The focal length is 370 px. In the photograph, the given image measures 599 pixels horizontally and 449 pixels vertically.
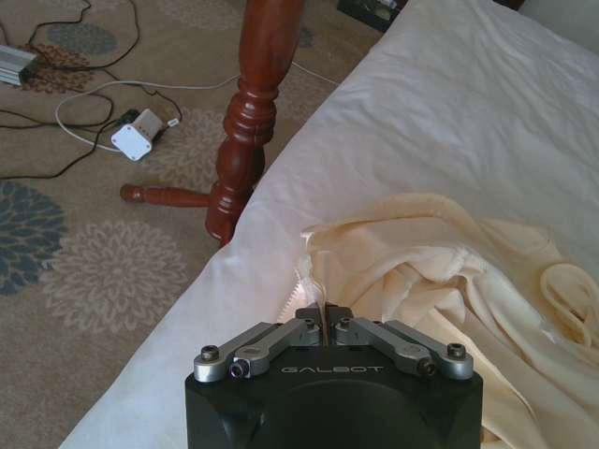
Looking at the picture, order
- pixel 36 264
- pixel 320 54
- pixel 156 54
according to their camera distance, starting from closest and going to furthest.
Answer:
pixel 36 264 → pixel 156 54 → pixel 320 54

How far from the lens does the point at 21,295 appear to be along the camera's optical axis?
2.779ft

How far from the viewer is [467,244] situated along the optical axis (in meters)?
0.350

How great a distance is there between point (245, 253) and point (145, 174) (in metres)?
0.957

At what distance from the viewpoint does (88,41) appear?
1.491 m

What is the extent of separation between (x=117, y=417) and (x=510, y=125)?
0.755 m

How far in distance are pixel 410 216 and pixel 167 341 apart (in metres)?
0.260

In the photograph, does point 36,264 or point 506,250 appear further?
point 36,264

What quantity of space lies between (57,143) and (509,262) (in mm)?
1263

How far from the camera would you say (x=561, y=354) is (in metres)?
0.337

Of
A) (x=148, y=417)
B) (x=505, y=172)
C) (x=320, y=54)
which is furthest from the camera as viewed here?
(x=320, y=54)

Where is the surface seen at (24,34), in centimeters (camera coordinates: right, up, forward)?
(-105.4, 74.4, 139.4)

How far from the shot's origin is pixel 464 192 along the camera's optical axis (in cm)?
52.4

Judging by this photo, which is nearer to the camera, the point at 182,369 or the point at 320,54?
the point at 182,369

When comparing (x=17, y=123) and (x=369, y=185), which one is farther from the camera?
(x=17, y=123)

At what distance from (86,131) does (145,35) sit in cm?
71.7

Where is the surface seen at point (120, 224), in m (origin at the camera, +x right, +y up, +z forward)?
(-0.511, 0.015, 1.034)

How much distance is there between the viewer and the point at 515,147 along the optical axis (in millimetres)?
647

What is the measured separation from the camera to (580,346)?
364 millimetres

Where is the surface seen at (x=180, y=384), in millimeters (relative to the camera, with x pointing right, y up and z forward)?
(-86, -110, 258)

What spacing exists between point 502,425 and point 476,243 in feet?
0.567

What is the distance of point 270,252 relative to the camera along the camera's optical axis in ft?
1.139

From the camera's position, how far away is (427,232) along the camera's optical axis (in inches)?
14.00
